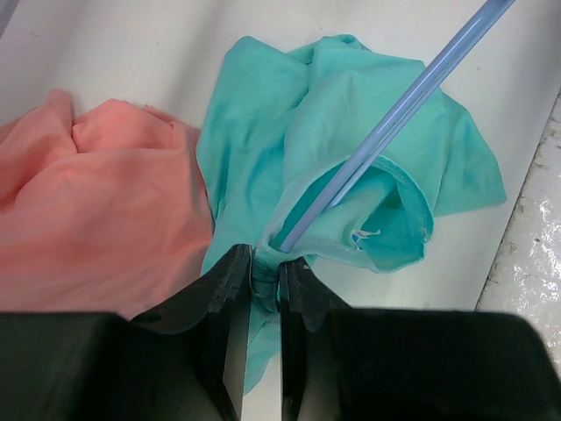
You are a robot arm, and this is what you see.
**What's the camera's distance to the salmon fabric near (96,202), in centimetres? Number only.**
39.8

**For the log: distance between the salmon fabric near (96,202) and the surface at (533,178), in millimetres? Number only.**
503

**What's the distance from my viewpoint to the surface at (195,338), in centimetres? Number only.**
6.2

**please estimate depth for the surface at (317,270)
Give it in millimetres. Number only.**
399

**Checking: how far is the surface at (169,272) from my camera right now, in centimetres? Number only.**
35.5

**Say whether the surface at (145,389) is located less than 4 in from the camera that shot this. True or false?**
True.

